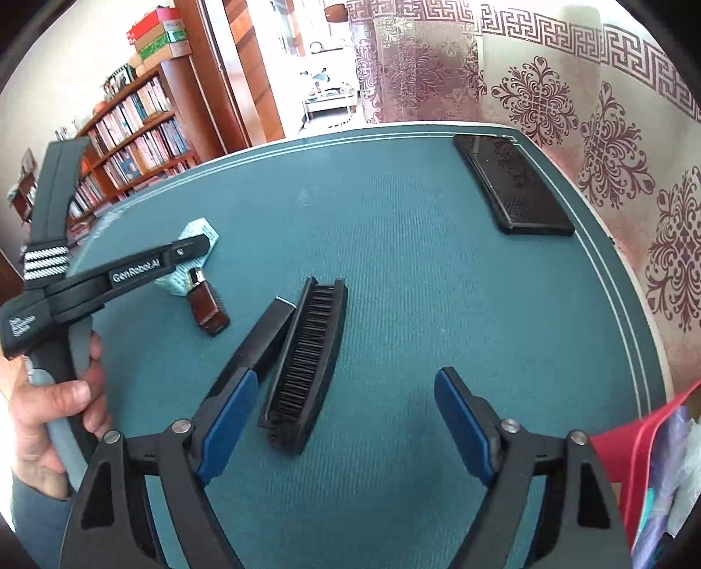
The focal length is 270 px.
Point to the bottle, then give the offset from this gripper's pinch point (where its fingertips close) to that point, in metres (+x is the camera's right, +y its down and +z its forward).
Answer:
[206,302], offset (-0.095, -0.035, 0.036)

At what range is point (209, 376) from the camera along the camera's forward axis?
6.07 inches

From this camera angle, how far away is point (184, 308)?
190 mm

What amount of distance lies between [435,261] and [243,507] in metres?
0.193

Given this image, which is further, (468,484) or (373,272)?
(373,272)

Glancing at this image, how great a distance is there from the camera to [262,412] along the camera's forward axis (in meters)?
0.126

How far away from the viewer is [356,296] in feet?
0.553

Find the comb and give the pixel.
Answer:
(307,368)

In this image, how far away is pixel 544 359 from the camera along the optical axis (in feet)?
0.404

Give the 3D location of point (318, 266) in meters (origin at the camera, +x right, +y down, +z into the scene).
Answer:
(-0.019, -0.024, 0.187)

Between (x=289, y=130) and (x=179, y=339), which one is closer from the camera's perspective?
(x=179, y=339)

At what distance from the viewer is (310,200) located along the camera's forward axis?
0.763 feet

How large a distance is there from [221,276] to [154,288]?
8.7 centimetres

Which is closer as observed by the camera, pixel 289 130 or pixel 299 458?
pixel 299 458

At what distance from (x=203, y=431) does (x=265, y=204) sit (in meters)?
0.225

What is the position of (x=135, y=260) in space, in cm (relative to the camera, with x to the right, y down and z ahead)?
(-10.9, -2.1, 10.8)

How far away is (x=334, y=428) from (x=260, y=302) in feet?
0.319

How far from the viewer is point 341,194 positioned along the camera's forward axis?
9.01 inches

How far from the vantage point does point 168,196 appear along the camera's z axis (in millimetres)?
317
